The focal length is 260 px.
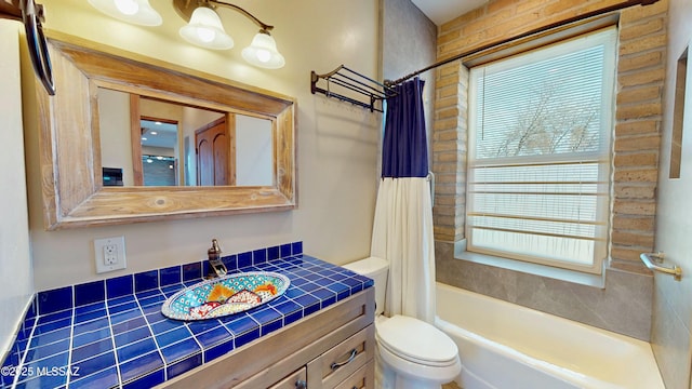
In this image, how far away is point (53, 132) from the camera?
81cm

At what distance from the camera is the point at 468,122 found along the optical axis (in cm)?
240

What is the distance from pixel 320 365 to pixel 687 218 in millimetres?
1524

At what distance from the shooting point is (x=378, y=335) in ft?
4.84

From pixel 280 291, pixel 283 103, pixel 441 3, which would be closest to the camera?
pixel 280 291

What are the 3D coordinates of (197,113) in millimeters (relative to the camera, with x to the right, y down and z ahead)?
(-640, -347, 1133)

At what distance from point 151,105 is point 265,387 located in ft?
3.56

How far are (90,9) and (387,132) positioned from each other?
5.00 feet

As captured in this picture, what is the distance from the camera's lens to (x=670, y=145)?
51.4 inches

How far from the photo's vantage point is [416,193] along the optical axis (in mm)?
1701

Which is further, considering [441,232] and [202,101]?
[441,232]

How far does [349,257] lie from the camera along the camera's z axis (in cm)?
180

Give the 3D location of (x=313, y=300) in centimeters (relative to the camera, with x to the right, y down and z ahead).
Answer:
(-12, 38, 94)

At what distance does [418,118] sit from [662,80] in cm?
132

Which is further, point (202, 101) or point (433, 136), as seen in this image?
point (433, 136)

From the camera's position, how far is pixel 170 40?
3.43 ft

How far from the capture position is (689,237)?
3.30ft

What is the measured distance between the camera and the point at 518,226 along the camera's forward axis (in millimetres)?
2129

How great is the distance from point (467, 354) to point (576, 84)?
1.98m

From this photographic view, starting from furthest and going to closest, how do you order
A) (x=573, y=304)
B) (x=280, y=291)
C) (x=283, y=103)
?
(x=573, y=304)
(x=283, y=103)
(x=280, y=291)

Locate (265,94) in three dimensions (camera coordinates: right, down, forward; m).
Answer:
(-0.39, -0.49, 1.29)

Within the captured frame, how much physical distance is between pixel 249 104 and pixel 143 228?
69 centimetres

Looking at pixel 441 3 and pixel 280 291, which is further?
pixel 441 3
